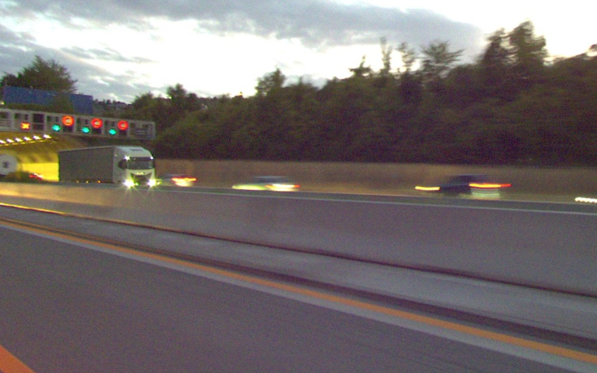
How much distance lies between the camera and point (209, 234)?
34.4 ft

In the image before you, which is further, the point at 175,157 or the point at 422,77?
the point at 175,157

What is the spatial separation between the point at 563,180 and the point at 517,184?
6449 millimetres

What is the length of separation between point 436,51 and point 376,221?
5469 centimetres

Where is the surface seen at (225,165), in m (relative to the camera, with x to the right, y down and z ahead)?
(-8.09, -2.42, 62.44)

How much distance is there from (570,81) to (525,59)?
391 centimetres

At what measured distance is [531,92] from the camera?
41392mm

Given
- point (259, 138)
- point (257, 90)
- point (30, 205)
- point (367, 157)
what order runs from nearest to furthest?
point (30, 205) < point (367, 157) < point (259, 138) < point (257, 90)

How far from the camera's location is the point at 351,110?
55.7m

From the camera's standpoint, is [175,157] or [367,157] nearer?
[367,157]

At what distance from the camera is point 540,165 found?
3432 cm

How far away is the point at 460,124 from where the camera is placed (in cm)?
4373

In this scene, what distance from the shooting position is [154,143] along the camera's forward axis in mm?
78085

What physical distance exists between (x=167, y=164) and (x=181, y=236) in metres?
63.8

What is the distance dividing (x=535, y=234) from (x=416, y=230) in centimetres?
167

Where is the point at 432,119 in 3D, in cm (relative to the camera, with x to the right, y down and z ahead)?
(1202, -581, 4636)

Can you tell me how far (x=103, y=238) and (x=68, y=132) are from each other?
70.5 meters

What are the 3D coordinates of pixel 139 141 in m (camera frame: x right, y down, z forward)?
(-23.13, -6.59, 82.63)

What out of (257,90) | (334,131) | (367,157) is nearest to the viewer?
(367,157)

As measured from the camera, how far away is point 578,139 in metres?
33.9

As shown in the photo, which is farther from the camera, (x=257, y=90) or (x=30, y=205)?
(x=257, y=90)

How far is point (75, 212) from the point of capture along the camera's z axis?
15.8 metres

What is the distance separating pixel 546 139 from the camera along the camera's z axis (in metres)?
36.4
